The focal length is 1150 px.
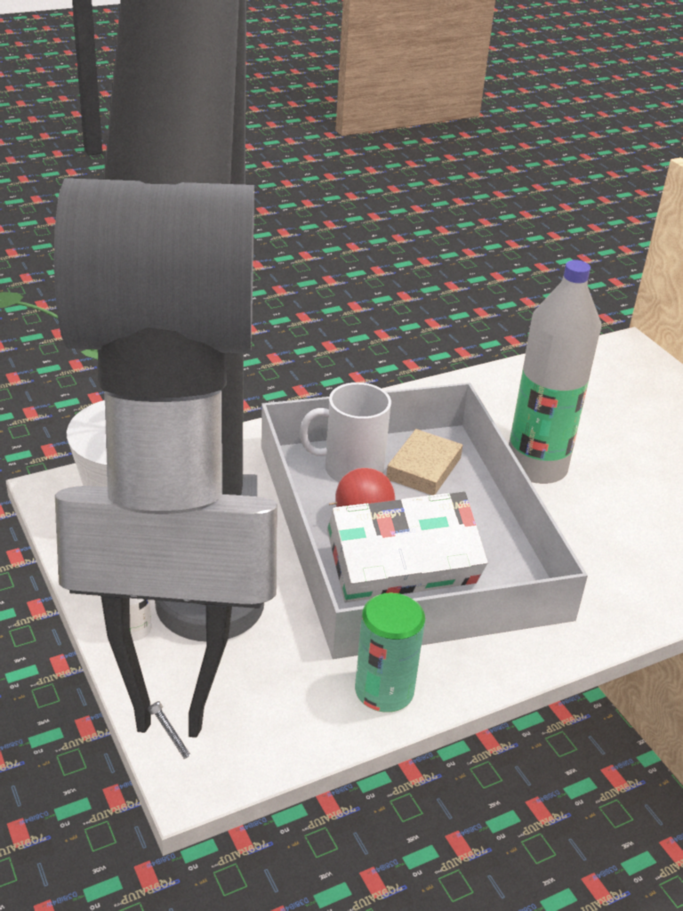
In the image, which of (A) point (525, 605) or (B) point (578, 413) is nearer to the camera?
(A) point (525, 605)

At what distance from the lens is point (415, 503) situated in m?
1.40

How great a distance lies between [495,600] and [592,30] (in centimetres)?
497.3

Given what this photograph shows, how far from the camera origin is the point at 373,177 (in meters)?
4.13

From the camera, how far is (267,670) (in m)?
1.28

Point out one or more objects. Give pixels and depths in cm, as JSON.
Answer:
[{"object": "bolt", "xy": [169, 729], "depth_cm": 74.3}, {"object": "box", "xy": [424, 462], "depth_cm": 155.4}]

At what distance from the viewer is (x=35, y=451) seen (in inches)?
109.19

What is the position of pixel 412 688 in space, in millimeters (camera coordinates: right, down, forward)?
(76, 250, 1239)

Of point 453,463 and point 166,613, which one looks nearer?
point 166,613

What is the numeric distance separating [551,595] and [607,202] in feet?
9.92

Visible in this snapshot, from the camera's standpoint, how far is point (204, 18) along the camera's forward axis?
69.9cm

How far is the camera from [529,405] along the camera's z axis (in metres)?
1.52

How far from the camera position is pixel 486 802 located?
6.753 ft

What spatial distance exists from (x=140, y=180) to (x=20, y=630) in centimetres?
182.1

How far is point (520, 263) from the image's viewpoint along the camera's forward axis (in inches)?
144.75

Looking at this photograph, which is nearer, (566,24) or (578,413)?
(578,413)

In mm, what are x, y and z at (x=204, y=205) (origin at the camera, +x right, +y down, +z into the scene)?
(-75, -137, 634)

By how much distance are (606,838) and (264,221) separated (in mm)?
2411
